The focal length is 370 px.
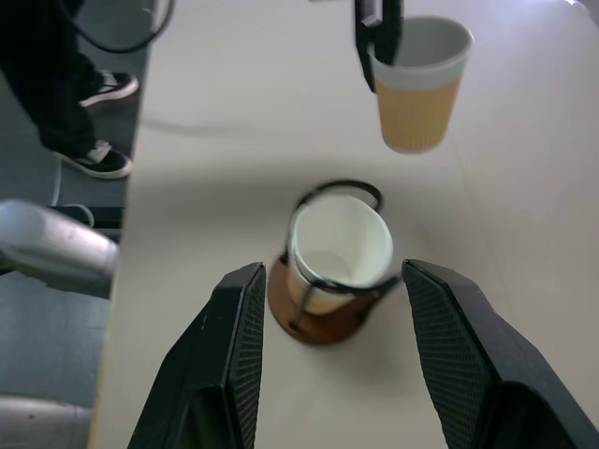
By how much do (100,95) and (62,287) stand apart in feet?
3.575

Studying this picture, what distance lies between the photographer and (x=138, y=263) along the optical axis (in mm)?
346

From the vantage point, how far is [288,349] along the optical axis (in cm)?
32.2

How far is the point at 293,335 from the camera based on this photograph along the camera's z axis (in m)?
0.325

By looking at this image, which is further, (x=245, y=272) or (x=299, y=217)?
(x=299, y=217)

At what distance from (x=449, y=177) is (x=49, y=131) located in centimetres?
112.0

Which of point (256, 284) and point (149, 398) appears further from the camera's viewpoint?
point (256, 284)

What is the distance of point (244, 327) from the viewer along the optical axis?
0.070 m

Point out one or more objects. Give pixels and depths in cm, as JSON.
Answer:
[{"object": "holder", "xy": [323, 325], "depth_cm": 32.8}]

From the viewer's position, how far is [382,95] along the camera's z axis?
287 millimetres

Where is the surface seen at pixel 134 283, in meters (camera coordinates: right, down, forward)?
(-0.146, 0.054, 0.336)

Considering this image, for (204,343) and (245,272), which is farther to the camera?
(245,272)

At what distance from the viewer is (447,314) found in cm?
7.3

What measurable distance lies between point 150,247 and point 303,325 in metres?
0.164

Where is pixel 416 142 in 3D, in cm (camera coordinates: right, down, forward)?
(10.5, -7.0, 31.6)

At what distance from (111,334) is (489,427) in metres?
0.319

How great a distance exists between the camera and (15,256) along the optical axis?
0.393 metres

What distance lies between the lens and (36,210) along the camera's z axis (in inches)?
16.31
